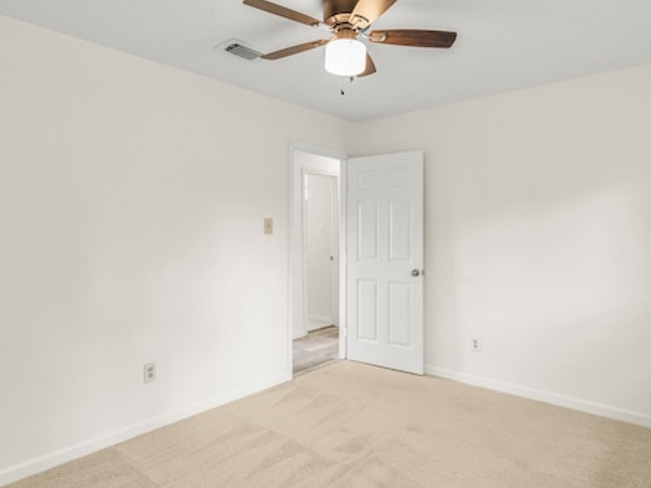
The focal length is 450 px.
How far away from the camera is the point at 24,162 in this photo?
8.02ft

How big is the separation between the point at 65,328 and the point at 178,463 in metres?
1.02

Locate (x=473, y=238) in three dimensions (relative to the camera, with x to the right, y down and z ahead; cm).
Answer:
(129, -5, 397)

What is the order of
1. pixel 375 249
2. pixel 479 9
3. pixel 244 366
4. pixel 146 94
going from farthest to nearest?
pixel 375 249, pixel 244 366, pixel 146 94, pixel 479 9

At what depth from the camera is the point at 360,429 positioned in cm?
308

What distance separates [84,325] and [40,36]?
168 centimetres

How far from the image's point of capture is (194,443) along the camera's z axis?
2878mm

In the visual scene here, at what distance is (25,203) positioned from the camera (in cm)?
245

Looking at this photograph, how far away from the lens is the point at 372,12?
6.11 feet

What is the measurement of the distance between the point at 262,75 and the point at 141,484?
270 centimetres

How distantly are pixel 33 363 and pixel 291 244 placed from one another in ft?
7.01

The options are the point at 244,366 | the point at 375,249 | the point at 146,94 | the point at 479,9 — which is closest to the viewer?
the point at 479,9

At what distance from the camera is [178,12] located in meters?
2.31

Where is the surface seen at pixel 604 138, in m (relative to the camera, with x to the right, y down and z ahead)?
(2.02, -0.76, 3.29)

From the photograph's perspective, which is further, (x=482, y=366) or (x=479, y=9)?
(x=482, y=366)

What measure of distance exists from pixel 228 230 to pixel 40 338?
1.45 m

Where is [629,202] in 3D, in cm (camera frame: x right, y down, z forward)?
(213, -30, 320)

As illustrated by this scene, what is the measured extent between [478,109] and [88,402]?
3647mm

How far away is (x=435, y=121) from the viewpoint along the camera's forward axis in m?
4.16

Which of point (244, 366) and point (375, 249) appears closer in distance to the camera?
point (244, 366)

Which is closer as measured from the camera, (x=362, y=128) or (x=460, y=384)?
(x=460, y=384)

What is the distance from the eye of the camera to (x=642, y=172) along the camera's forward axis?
124 inches

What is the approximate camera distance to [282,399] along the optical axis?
3609 mm
